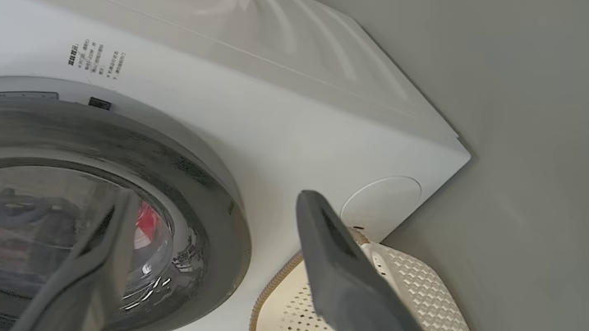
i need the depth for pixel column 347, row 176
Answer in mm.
It's 500 millimetres away.
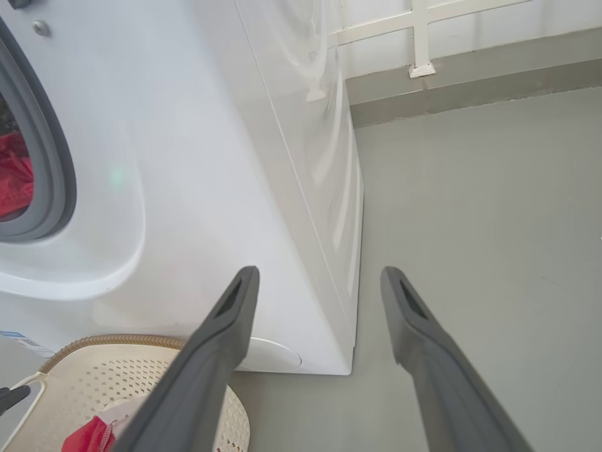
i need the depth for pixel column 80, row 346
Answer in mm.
It's 401 millimetres away.
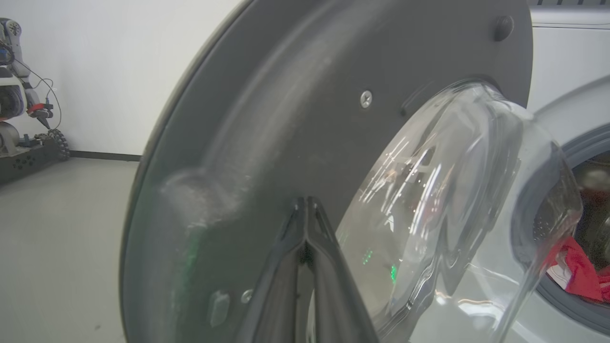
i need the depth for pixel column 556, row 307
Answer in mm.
It's 364 millimetres away.
